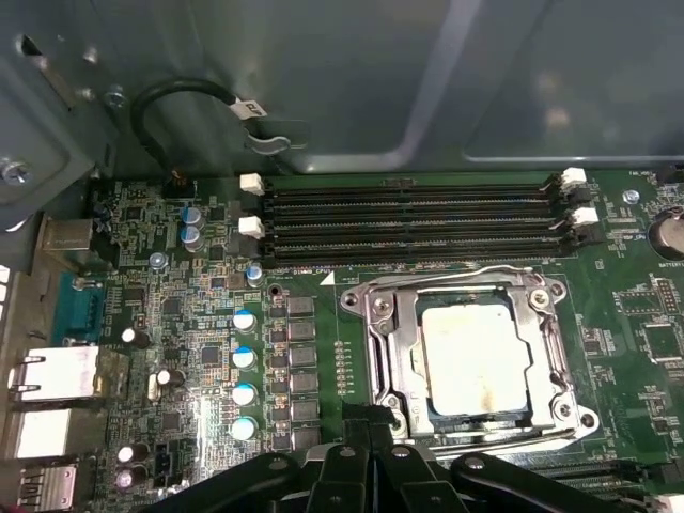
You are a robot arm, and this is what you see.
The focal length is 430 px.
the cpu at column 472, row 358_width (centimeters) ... 4.4
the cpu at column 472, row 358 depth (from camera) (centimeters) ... 17.2
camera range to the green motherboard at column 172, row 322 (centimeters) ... 17.6
